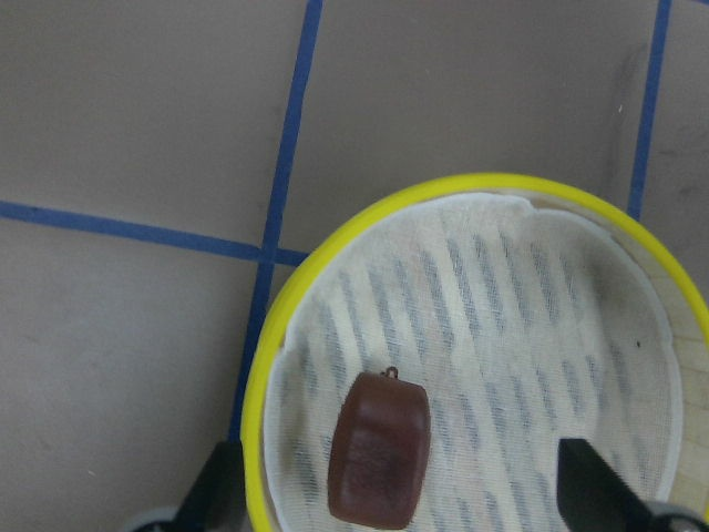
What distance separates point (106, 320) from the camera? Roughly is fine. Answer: 315 mm
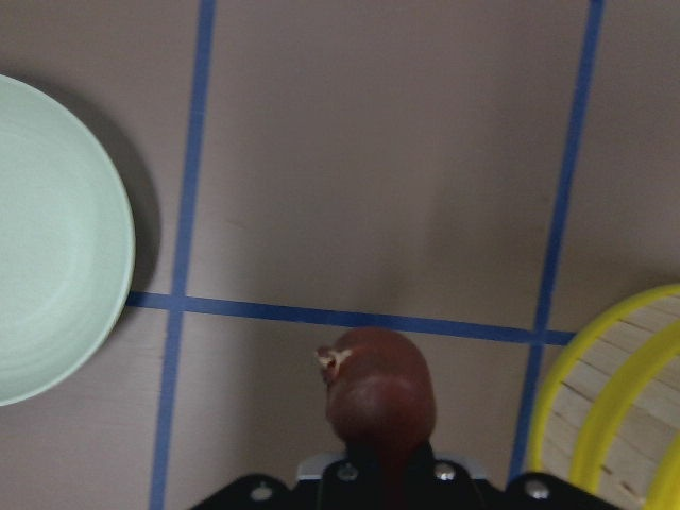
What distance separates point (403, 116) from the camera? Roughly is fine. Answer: 317 mm
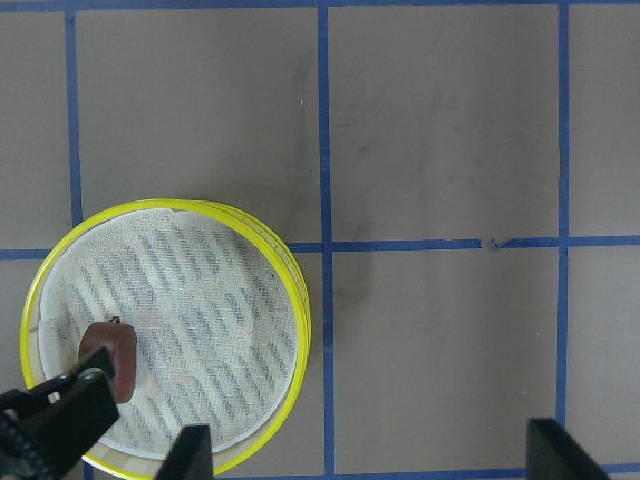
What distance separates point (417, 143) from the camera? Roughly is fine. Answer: 510 mm
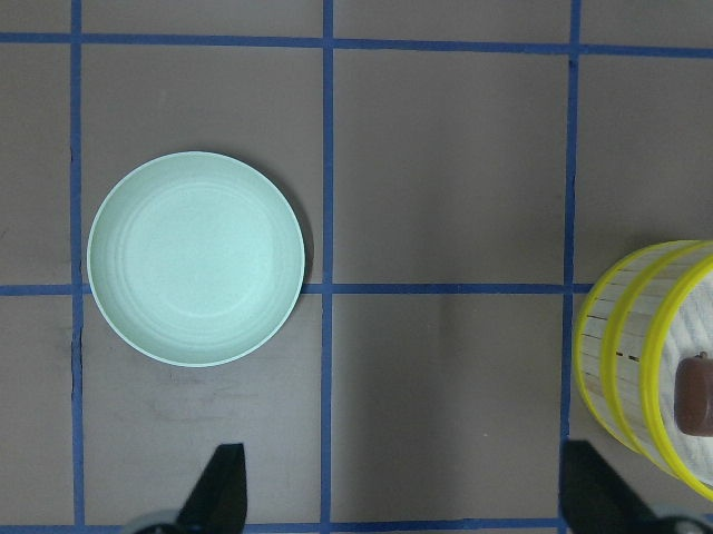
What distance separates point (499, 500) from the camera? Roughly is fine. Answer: 526 mm
